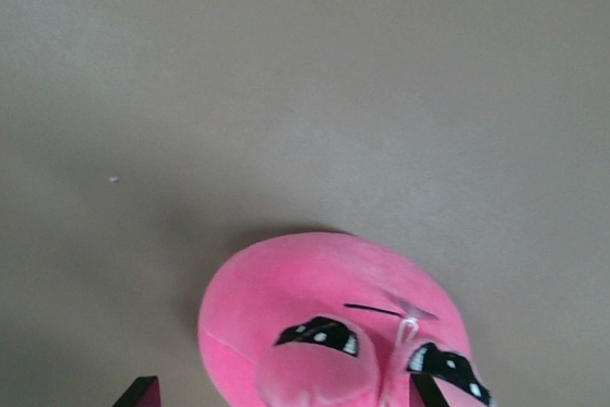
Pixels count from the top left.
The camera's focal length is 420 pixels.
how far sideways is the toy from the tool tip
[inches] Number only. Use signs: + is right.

0.5

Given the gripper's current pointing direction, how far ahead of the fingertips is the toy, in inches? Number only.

1.7

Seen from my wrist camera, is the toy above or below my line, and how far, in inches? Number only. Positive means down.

-0.4

